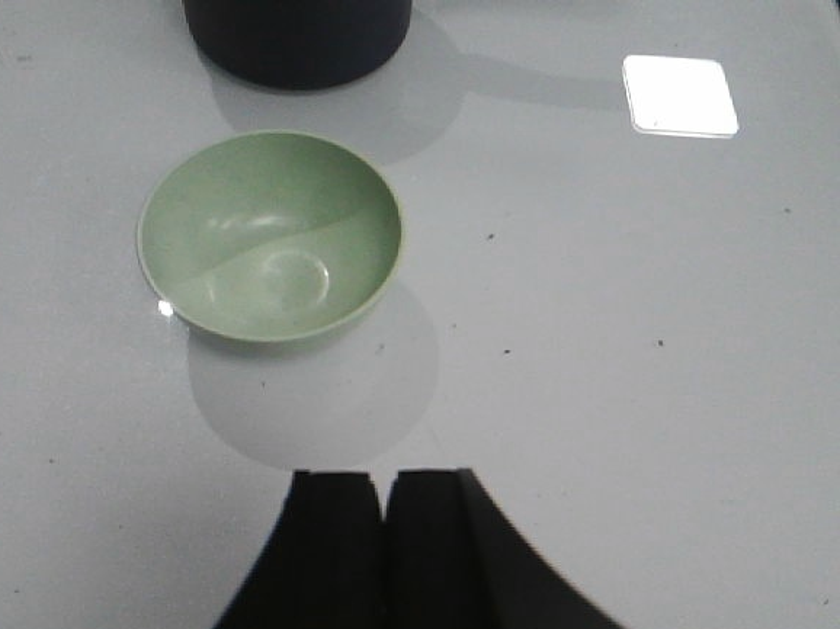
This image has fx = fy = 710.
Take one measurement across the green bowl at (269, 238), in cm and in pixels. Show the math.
True size ≈ 13.4 cm
Edges: (138, 237), (401, 237)
Size in pixels = 401 - 138 = 263 px
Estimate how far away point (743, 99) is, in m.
0.508
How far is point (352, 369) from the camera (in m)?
0.389
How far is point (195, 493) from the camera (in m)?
0.351
